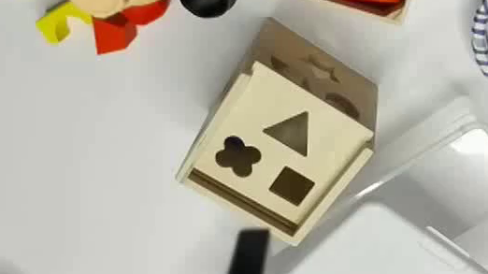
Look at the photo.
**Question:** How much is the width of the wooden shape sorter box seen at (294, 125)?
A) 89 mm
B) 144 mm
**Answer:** B

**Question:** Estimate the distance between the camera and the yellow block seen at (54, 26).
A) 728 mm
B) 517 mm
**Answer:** A

